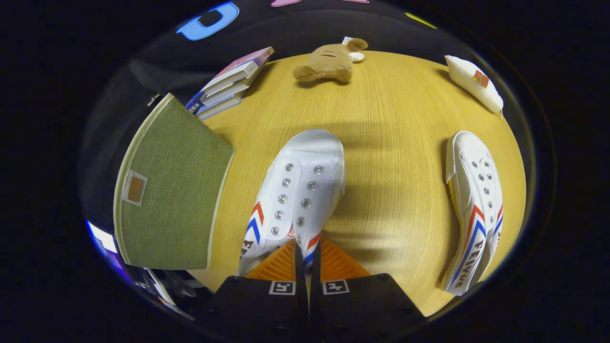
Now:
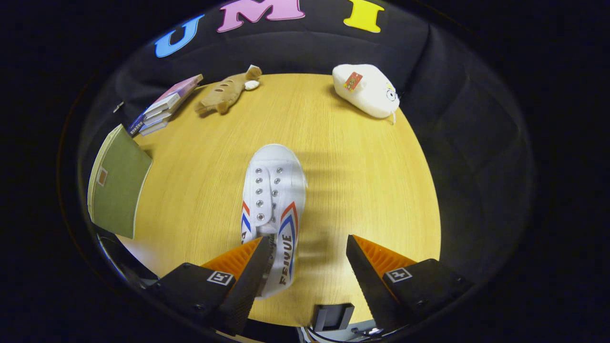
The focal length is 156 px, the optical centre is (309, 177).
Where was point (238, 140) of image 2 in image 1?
[398, 119]
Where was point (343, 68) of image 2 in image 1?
[458, 61]
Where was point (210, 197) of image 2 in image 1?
[399, 201]
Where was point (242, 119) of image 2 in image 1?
[380, 93]
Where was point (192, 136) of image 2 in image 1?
[306, 110]
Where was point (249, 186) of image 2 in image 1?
[477, 185]
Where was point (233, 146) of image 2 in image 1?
[398, 126]
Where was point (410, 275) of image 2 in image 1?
on the gripper
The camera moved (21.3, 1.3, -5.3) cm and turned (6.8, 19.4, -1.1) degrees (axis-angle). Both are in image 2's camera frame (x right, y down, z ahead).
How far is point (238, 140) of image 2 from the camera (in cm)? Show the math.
In image 1: (398, 119)
Lens distortion: too large to triangulate
Depth by eye ≈ 29.7 cm
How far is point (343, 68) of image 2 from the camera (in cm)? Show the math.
In image 1: (458, 61)
Lens distortion: too large to triangulate
Depth by eye ≈ 27.5 cm
